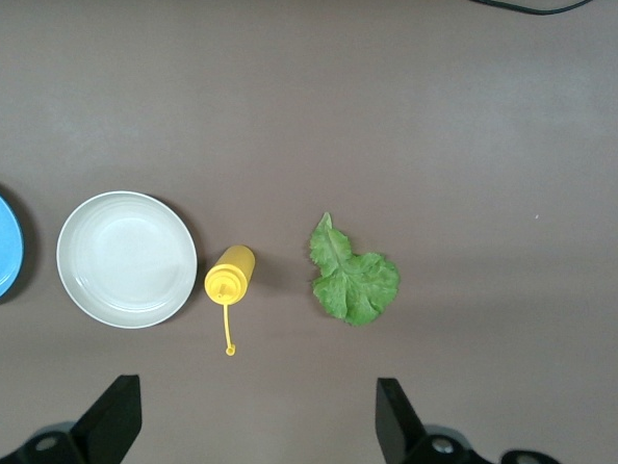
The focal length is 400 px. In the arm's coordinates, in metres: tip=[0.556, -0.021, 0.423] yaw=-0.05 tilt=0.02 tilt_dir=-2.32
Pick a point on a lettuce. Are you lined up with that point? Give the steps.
Lettuce: pixel (353, 276)
Going straight down, the gripper lands at: (282, 243)
Error right in the picture ≈ 0.102 m
Error up in the picture ≈ -0.046 m
Picture right, in the arm's axes = (cos(yaw), sin(yaw)) = (cos(-0.05), sin(-0.05)) = (0.999, -0.050)
Picture up, in the arm's axes = (-sin(yaw), cos(yaw)) = (0.050, 0.999)
Move = error right × picture right + error up × picture up = 0.102 × (0.999, -0.050) + (-0.046) × (0.050, 0.999) = (0.100, -0.051) m
New position = tip + move = (0.556, -0.021) + (0.100, -0.051) = (0.656, -0.072) m
Distance to move = √(0.100² + (-0.051)²) = 0.112 m
Lined up (within 0.02 m)? 0.112 ≥ 0.02, so no
